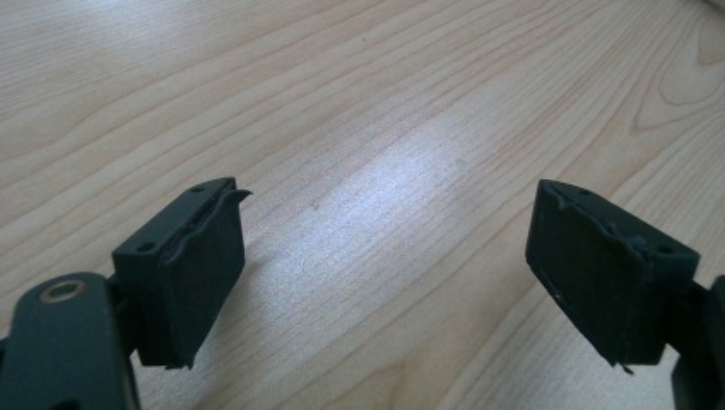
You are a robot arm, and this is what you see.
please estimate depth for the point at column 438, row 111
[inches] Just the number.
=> 5.8
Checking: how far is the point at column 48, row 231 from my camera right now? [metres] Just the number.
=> 0.108
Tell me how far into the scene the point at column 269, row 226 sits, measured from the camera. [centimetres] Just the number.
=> 11.7
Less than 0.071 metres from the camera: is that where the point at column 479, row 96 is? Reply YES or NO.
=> NO
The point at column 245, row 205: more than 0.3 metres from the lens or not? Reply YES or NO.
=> NO
